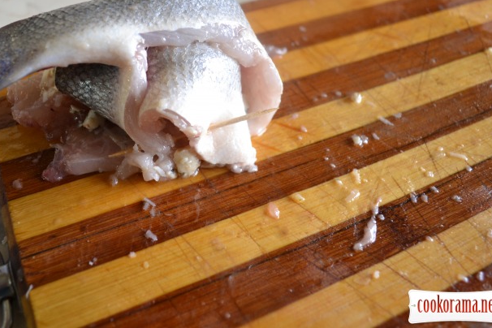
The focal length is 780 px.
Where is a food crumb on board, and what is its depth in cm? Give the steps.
Pixel: (369, 230)
Edge pixels: (360, 251), (381, 198)
Apparent span = √((381 - 360)² + (251 - 198)²) = 57 px
Real span ≈ 2.3 cm
Depth = focal length · real span / apparent span = 780 · 2.3 / 57 = 31.5 cm
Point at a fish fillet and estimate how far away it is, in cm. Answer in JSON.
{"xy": [128, 70], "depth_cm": 31.4}
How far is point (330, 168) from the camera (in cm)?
33.7
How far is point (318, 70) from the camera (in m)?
0.387
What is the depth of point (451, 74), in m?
0.386
